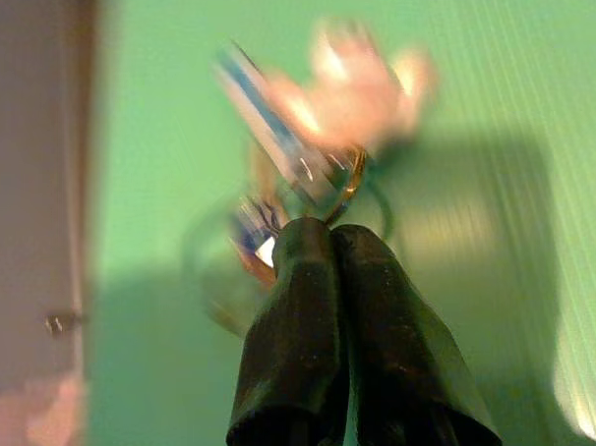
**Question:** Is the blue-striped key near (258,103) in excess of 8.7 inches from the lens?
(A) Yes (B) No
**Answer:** (B)

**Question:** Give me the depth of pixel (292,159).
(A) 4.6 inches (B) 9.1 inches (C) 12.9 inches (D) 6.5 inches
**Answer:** (A)

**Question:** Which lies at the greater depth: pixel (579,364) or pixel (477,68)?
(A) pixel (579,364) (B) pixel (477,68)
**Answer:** (B)

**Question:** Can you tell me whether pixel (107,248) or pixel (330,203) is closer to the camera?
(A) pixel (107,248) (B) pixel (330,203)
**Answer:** (B)

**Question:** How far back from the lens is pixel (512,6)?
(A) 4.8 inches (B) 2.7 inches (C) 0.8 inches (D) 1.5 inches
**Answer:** (A)

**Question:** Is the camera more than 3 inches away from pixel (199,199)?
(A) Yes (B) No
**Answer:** (A)

